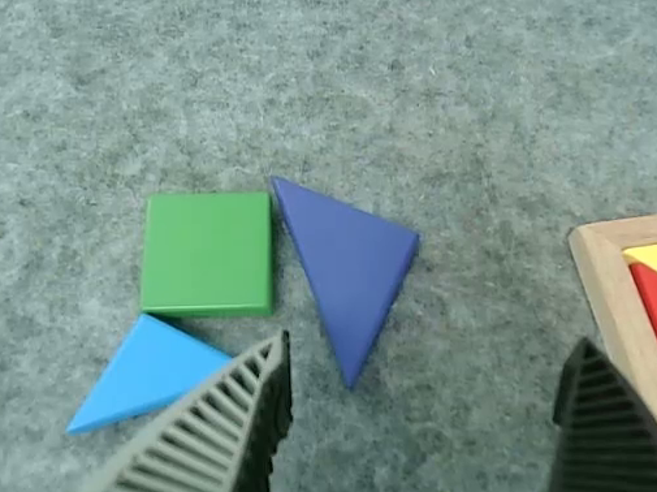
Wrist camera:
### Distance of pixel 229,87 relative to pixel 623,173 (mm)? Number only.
135

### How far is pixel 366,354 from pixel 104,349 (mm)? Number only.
70

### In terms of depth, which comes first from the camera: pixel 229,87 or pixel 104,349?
pixel 104,349

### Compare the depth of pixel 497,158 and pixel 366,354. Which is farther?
pixel 497,158

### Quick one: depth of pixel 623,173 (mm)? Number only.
193

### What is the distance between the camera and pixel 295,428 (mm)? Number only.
152

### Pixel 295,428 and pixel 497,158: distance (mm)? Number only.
109

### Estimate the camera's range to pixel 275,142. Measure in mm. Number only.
194

